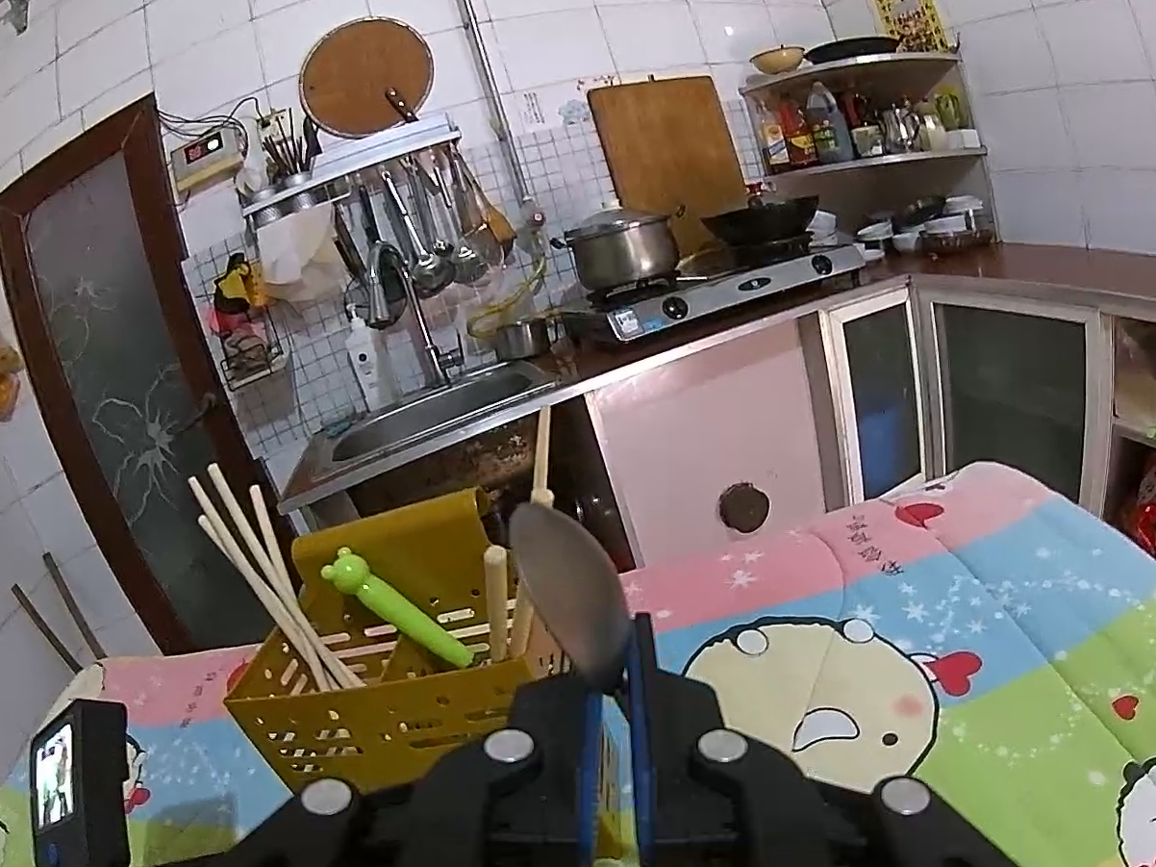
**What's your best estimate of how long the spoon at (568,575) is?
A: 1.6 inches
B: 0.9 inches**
A

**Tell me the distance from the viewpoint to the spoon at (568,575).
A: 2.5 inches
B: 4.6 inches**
B

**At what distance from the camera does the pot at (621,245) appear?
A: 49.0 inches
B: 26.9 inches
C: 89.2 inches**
A

